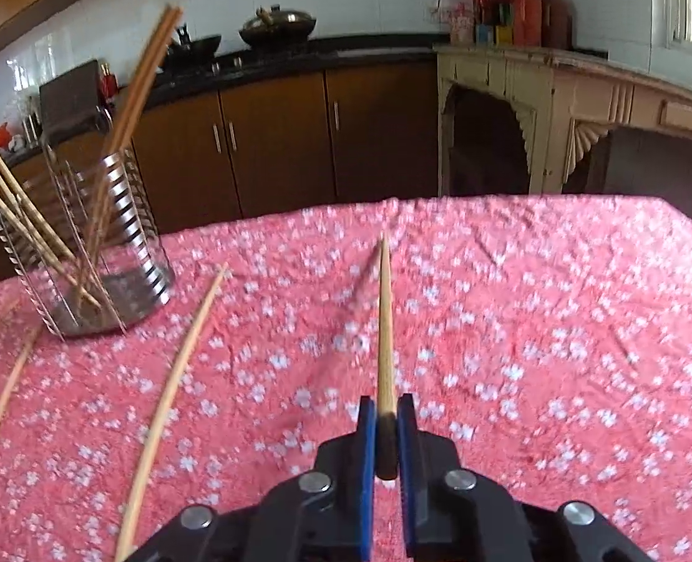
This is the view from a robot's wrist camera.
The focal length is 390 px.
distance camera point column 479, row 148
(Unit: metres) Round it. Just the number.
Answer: 1.15
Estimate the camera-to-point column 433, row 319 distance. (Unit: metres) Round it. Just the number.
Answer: 0.25
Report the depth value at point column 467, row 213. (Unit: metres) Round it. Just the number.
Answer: 0.38
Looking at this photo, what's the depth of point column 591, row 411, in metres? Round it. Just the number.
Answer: 0.17
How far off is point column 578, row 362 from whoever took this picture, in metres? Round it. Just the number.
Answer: 0.20
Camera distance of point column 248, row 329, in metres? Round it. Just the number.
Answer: 0.26
